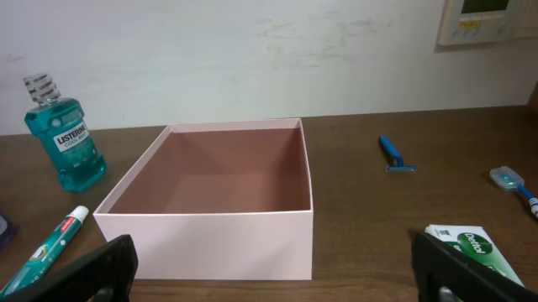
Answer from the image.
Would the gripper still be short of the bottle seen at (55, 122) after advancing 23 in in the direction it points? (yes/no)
no

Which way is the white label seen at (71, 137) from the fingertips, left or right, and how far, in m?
It comes to 0.291 m left.

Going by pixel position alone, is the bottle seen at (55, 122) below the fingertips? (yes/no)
No.

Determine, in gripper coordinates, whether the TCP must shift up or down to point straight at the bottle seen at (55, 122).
It's down in the gripper's frame.

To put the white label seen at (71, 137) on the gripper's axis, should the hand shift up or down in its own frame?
Move the gripper down.

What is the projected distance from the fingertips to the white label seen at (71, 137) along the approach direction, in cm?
Approx. 29.9 cm.

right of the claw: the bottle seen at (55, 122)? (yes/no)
no

